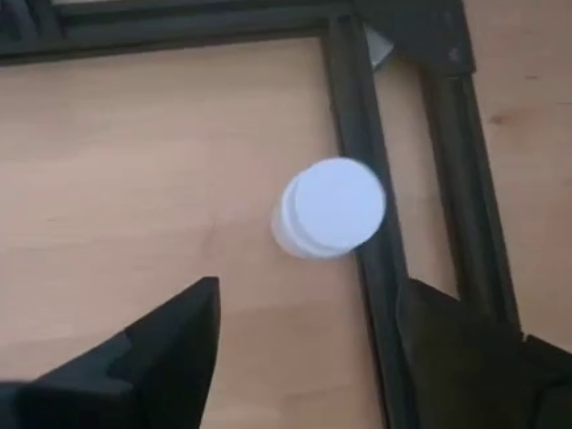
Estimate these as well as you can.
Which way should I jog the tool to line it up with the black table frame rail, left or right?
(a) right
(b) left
(b)
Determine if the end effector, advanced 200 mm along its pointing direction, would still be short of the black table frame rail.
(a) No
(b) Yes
(a)
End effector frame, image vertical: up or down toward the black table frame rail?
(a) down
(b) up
(b)
